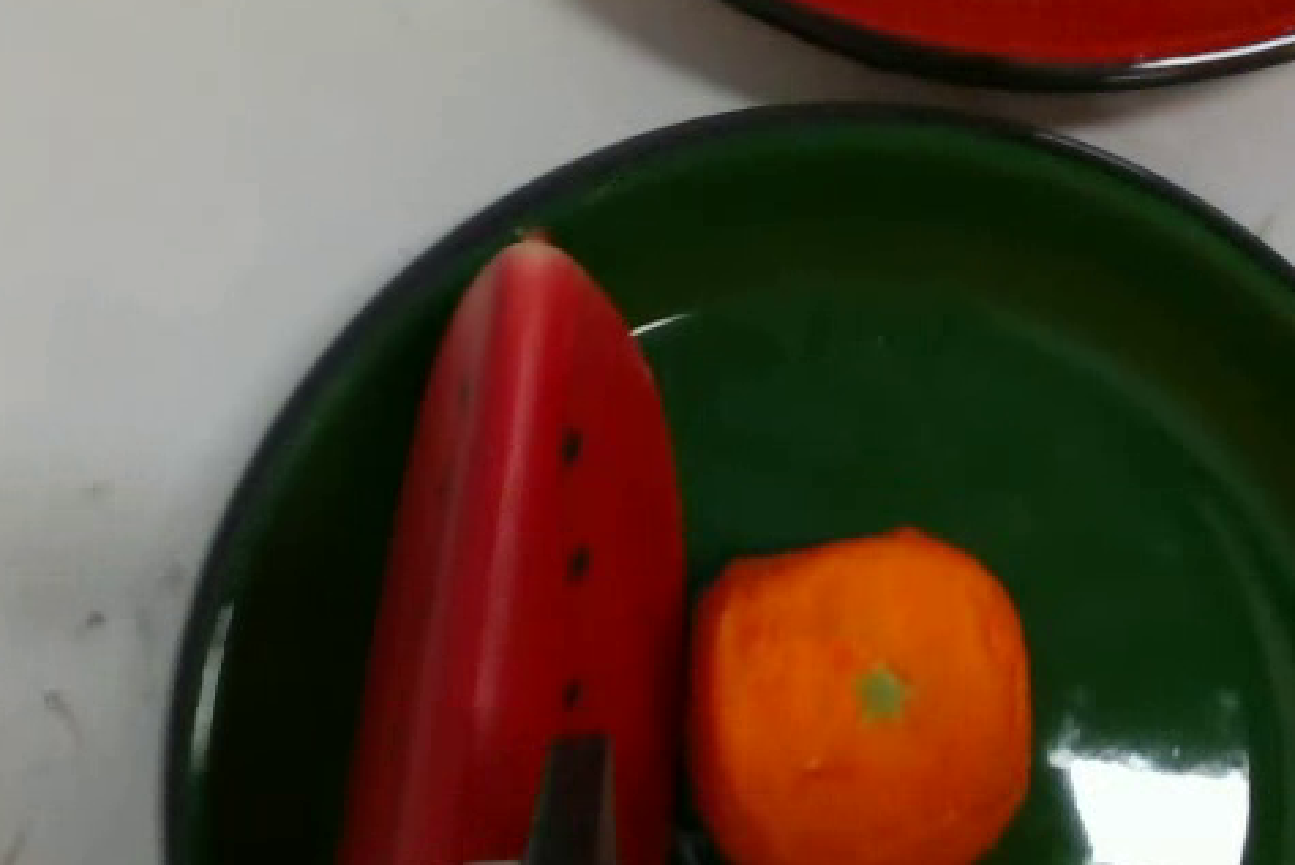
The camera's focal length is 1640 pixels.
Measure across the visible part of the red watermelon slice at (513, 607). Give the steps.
True span ≈ 4.7 cm
Endpoints: (383, 587), (679, 634)
Span in pixels = sqrt((679 - 383)^2 + (634 - 587)^2) = 300 px
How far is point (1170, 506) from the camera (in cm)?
28.0
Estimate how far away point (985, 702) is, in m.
0.241
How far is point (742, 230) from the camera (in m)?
0.277
